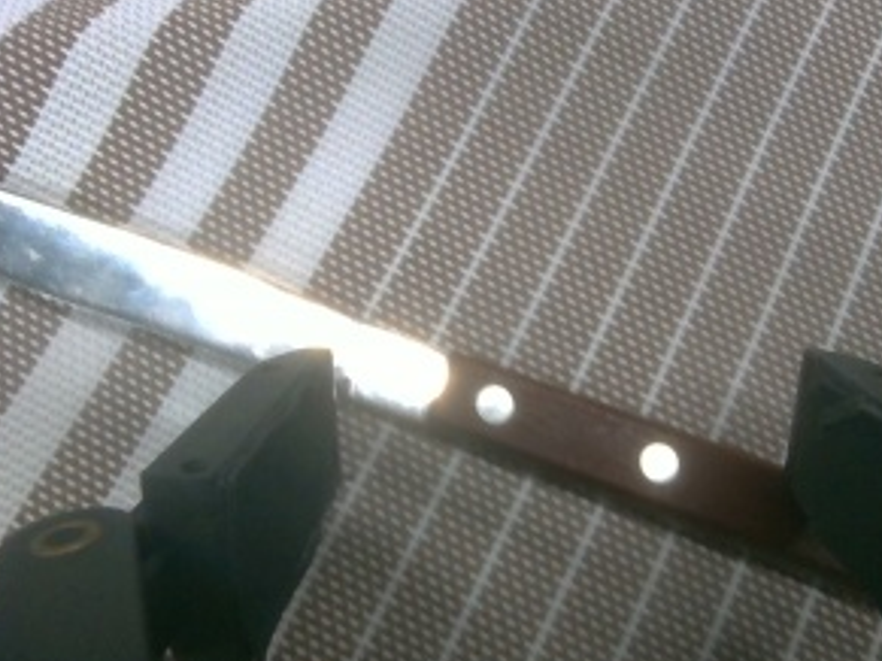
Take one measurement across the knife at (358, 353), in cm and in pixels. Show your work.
Real size: about 1.3 cm
Edges: (342, 398), (368, 326)
Size in pixels = sqrt((368 - 342)^2 + (398 - 326)^2) = 77 px
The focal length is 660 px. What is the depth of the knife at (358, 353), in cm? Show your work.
Depth = focal length * real size / size in pixels = 660 * 1.3 / 77 = 11.1 cm
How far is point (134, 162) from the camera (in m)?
0.119
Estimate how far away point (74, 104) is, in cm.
12.0
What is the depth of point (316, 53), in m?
0.124
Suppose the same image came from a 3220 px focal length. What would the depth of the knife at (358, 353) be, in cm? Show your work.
Depth = focal length * real size / size in pixels = 3220 * 1.3 / 77 = 54.4 cm
